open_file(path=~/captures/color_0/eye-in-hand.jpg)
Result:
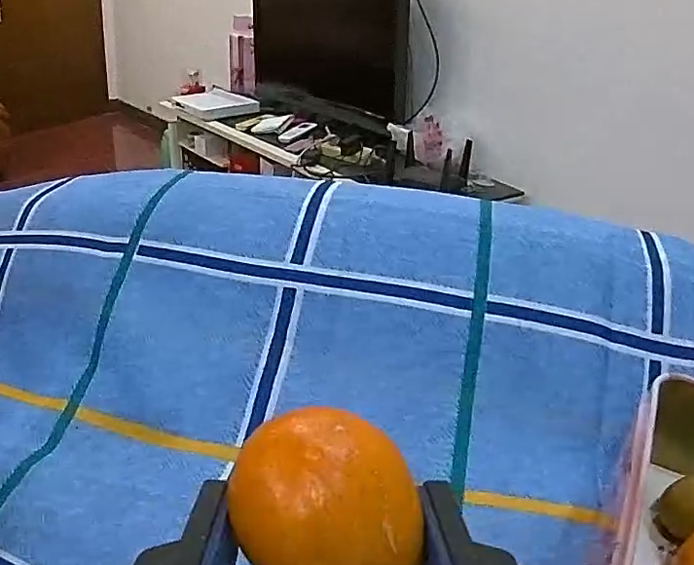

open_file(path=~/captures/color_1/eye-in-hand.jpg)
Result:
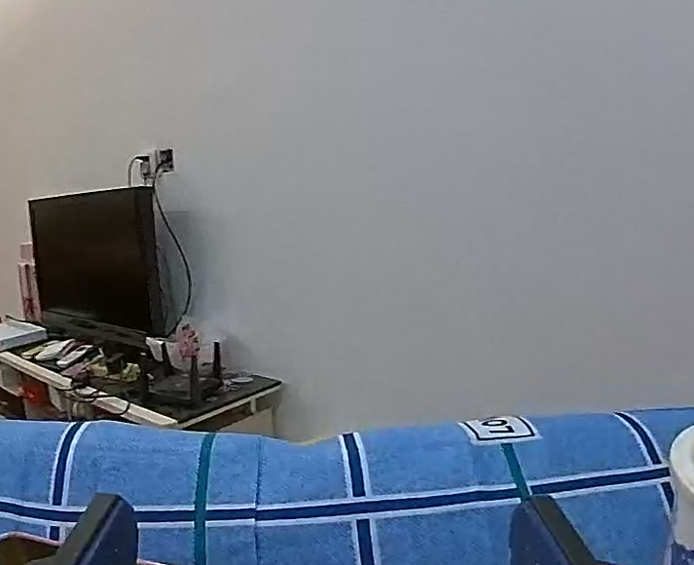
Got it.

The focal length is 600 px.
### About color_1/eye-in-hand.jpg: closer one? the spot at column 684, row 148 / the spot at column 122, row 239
The spot at column 684, row 148

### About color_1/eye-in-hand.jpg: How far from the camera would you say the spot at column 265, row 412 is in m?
Around 1.583 meters

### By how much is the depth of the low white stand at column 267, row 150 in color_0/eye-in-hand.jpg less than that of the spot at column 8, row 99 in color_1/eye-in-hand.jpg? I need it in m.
0.756 meters

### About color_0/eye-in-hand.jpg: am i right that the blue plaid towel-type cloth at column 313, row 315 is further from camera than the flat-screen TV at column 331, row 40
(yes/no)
No

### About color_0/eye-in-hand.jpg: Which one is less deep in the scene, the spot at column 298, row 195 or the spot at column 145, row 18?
The spot at column 298, row 195

